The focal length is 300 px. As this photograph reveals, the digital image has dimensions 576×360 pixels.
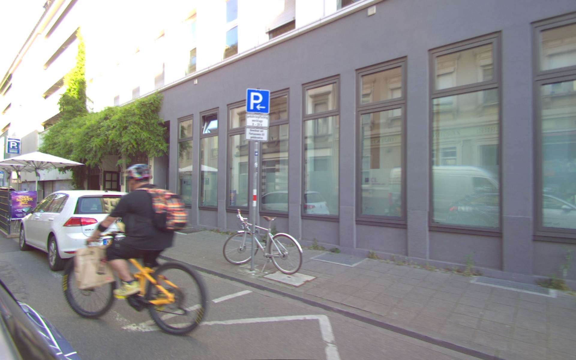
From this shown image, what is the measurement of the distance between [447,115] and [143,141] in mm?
10256

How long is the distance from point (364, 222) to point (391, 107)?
7.59ft

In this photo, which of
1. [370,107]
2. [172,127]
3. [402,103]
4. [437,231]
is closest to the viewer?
[437,231]

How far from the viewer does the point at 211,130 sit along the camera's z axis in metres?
10.6

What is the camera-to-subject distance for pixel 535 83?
442 centimetres

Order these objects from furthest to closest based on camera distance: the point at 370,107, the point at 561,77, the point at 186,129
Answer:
the point at 186,129 > the point at 370,107 > the point at 561,77

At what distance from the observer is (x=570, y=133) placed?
14.8 ft

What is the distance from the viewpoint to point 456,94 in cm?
524

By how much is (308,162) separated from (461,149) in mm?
3277

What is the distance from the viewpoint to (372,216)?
603 cm

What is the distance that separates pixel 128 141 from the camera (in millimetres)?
11134

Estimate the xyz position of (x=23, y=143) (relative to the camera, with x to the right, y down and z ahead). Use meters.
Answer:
(-25.90, -3.41, 29.80)

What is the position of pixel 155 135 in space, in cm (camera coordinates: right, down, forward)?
(-505, -166, 1181)

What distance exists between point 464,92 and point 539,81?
947 mm

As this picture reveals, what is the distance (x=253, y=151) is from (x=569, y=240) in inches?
258

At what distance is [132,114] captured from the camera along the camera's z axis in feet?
37.6

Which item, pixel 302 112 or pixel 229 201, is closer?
pixel 302 112

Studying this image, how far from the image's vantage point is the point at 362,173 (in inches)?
246

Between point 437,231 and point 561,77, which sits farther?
point 437,231

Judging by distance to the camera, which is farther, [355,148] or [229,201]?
[229,201]

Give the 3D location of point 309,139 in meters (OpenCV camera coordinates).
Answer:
(0.66, -0.96, 7.55)

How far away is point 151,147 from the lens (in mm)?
11631

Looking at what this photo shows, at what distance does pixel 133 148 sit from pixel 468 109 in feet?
36.2
